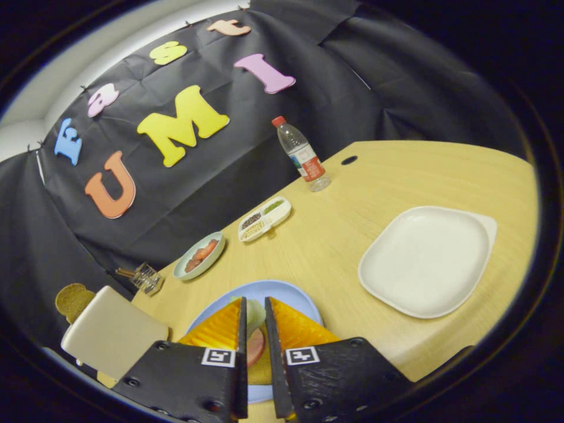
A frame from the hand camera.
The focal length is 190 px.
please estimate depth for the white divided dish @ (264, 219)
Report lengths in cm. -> around 49.4 cm
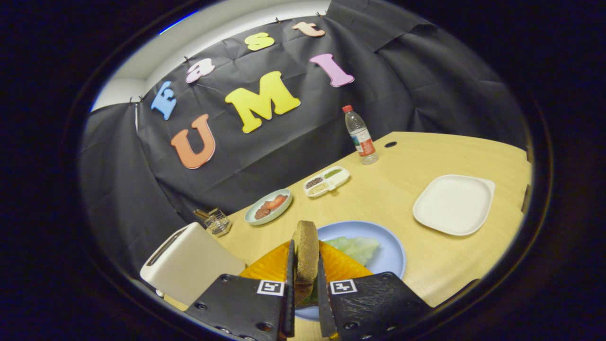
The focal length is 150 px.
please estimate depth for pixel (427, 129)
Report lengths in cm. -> around 72.5 cm
